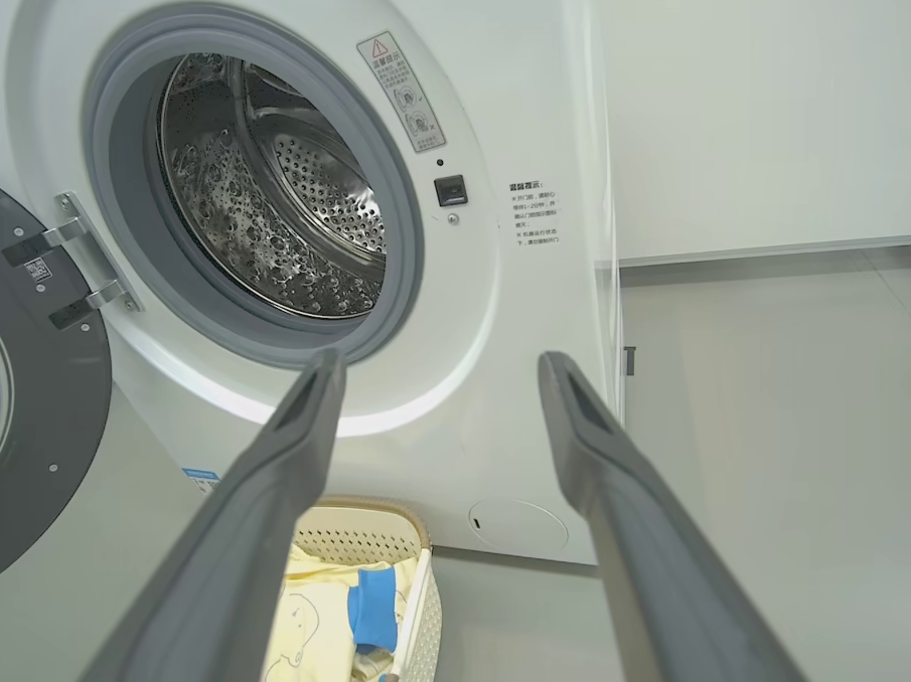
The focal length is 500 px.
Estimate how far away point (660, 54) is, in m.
0.729
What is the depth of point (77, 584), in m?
0.683
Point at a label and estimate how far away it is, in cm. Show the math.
Location: (400, 93)
Edge pixels: (372, 37), (435, 147)
Size in the image = sqrt((435 - 372)^2 + (147 - 37)^2) = 127 px
Actual size ≈ 7.5 cm
Distance from the camera = focal length * actual size / size in the image = 500 * 7.5 / 127 = 29.5 cm
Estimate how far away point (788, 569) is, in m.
0.480
